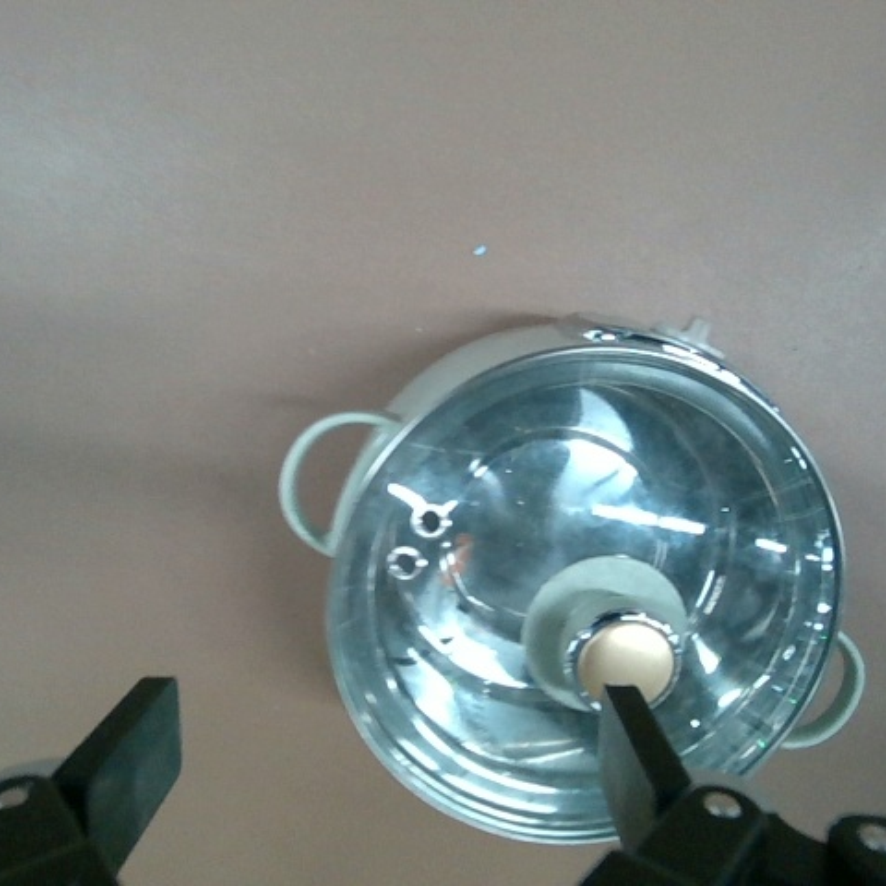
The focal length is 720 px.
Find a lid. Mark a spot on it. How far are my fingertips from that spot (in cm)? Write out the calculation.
Where the fingertips would meet: pixel (390, 721), depth: about 16.4 cm
Lid: pixel (641, 530), depth: about 40.3 cm
Forward = object depth - fingertip depth = 40.3 - 16.4 = 23.9 cm
Right of the fingertips: about 12.6 cm
Down from the fingertips: about -1.7 cm
Distance = sqrt(forward^2 + right^2 + down^2) = sqrt(23.9^2 + 12.6^2 + (-1.7)^2) = 27.1 cm
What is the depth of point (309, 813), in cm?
49.5
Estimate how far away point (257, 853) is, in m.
0.50
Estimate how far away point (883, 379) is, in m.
0.45
